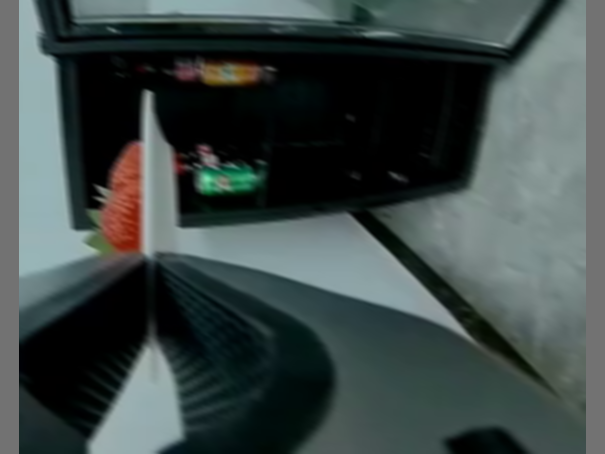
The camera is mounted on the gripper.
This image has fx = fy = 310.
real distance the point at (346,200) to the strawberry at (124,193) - 63.8 centimetres
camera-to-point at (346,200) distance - 74.8 centimetres
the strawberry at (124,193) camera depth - 13.8 centimetres
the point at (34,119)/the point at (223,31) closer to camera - the point at (223,31)
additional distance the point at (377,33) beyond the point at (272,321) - 42.7 centimetres
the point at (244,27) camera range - 39.2 centimetres
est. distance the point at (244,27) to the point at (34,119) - 84.7 centimetres
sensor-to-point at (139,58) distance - 43.6 centimetres
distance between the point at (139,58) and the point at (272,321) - 54.0 centimetres
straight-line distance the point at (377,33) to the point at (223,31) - 28.5 centimetres
